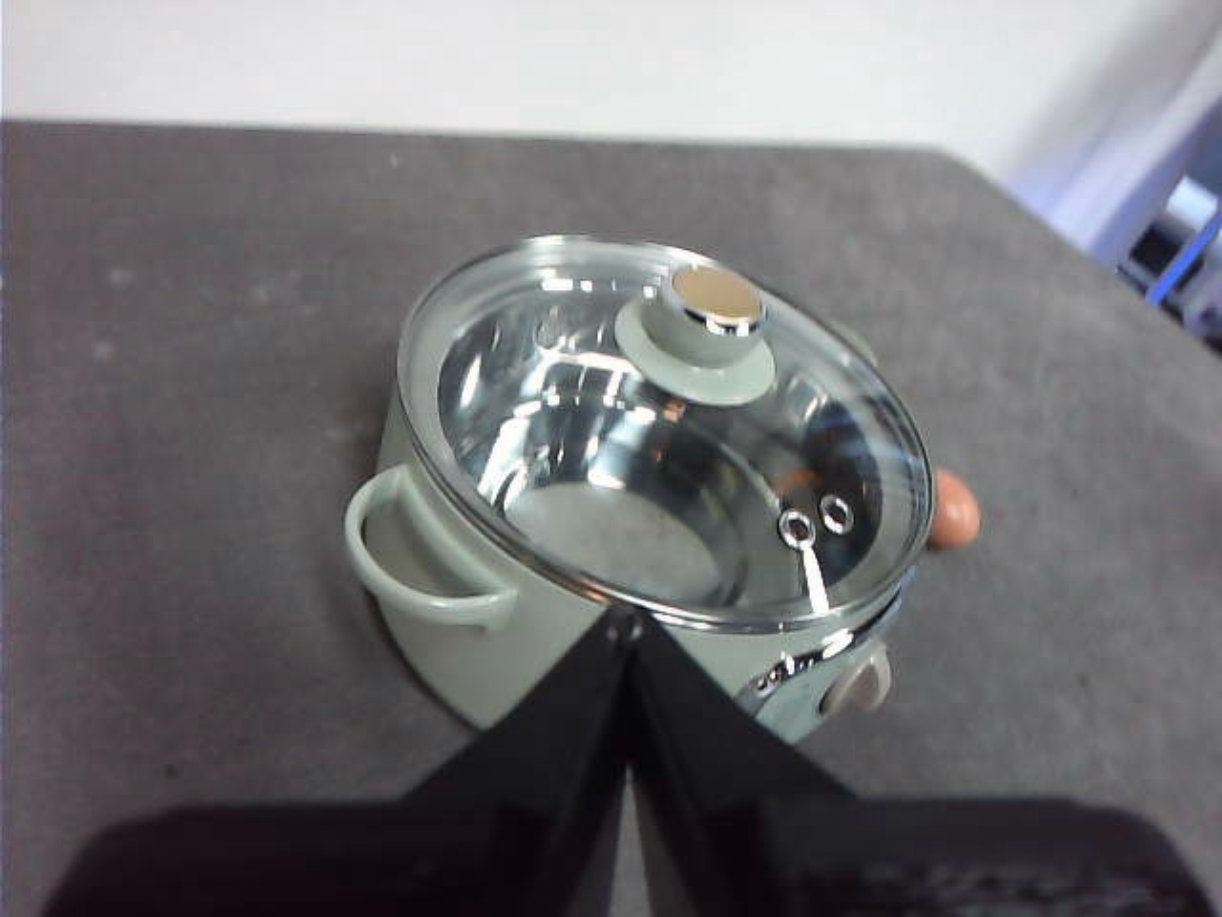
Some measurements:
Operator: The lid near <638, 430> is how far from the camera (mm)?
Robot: About 486 millimeters
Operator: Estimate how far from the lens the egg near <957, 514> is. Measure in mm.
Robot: About 548 millimeters
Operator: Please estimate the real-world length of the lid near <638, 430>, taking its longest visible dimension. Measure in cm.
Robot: About 23.2 centimeters
